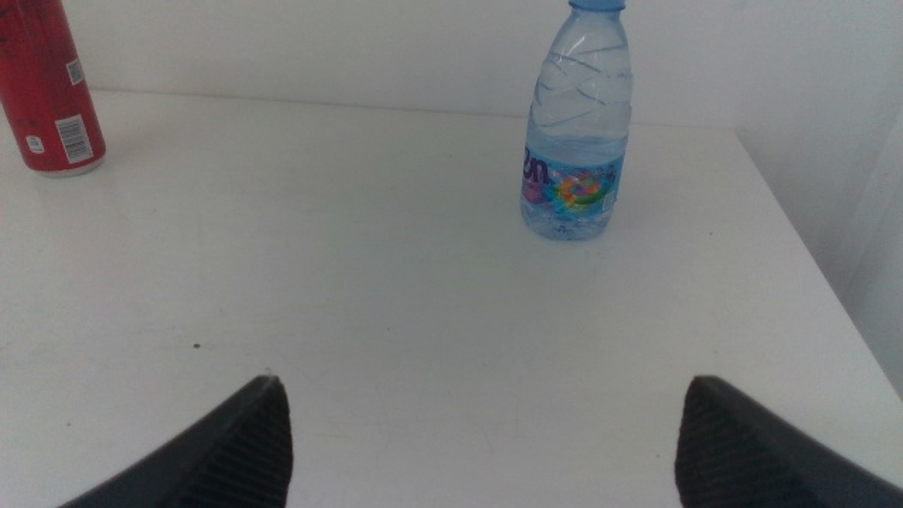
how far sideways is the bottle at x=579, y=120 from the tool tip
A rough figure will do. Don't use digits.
Right seventy millimetres
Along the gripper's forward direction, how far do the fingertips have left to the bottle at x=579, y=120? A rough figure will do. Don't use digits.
Two hundred ninety-four millimetres
